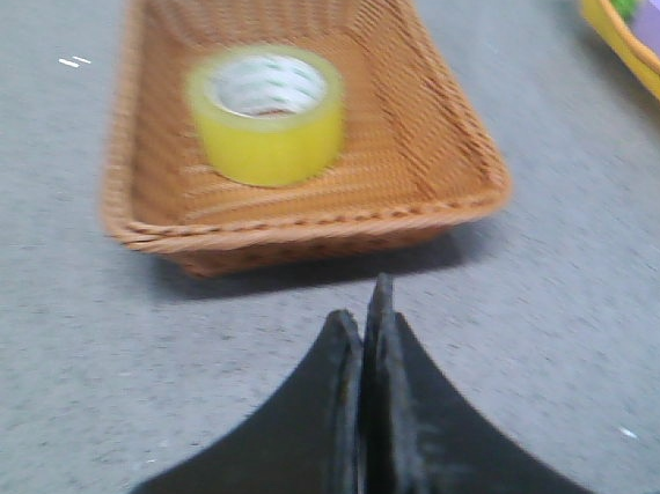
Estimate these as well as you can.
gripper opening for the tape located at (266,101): 103 millimeters
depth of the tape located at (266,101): 462 millimeters
